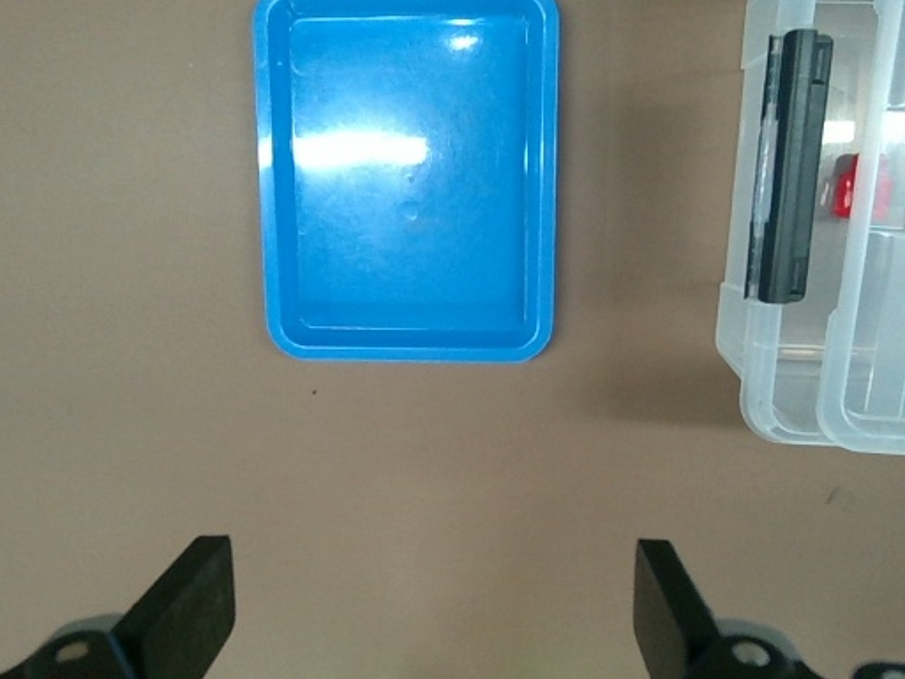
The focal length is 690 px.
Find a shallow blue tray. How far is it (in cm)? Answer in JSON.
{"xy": [406, 92], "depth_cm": 61.8}
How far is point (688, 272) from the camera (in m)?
0.64
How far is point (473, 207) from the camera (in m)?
0.64
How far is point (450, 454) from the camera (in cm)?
68.1
